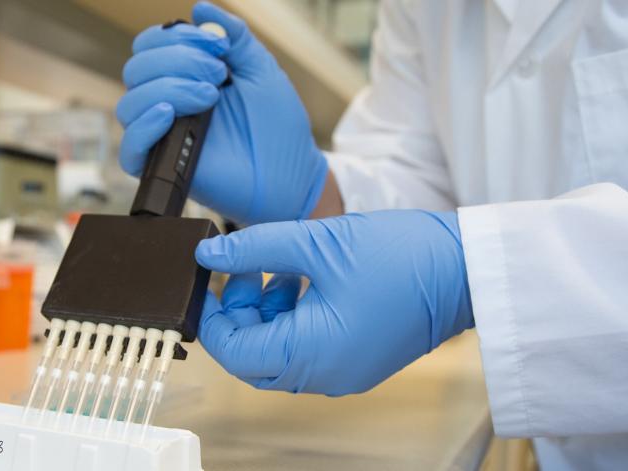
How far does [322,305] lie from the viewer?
21.8 inches

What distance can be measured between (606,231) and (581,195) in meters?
0.05

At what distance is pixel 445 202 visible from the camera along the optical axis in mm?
1150

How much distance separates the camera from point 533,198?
0.87 m

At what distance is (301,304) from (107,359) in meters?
0.15

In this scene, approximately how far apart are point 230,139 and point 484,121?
0.33 meters

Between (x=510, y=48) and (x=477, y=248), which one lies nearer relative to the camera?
(x=477, y=248)

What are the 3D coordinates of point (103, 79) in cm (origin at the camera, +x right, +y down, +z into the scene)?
(-54, -40, 188)

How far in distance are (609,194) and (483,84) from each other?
0.44 metres

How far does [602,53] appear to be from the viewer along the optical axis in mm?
802

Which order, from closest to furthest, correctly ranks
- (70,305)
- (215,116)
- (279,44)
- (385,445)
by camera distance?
(70,305) < (385,445) < (215,116) < (279,44)

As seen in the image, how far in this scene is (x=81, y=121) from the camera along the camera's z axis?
80.3 inches

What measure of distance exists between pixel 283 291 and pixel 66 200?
122 cm

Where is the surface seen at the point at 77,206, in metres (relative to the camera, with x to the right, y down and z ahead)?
(-0.54, -0.07, 1.67)

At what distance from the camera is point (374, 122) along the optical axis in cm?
122

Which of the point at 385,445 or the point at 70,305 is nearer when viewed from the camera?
the point at 70,305

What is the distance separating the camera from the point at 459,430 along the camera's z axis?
0.70 meters

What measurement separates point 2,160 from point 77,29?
0.32 meters

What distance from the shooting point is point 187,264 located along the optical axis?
522 millimetres

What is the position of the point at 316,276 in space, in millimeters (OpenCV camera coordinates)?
(2, 31, 554)

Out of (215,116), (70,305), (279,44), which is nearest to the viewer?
(70,305)

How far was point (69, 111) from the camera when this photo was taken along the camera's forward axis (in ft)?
6.84
